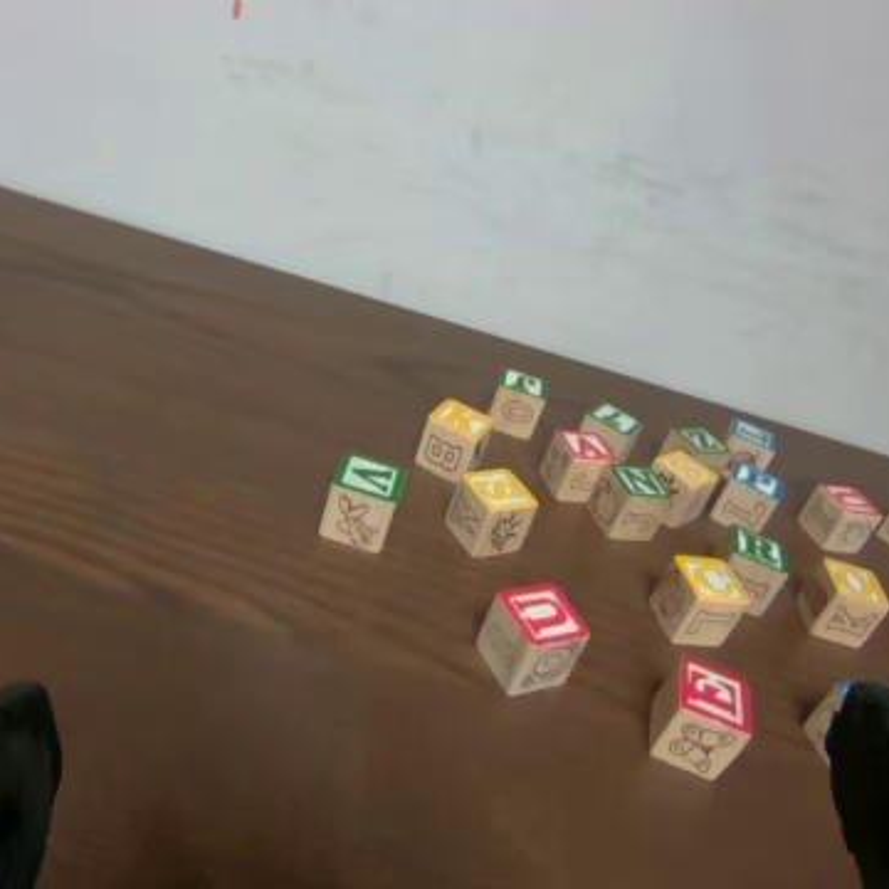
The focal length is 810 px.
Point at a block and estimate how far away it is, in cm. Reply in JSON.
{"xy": [534, 638], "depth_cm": 31.4}
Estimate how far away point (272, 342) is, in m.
0.52
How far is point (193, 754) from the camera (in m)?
0.27
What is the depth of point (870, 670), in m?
0.41
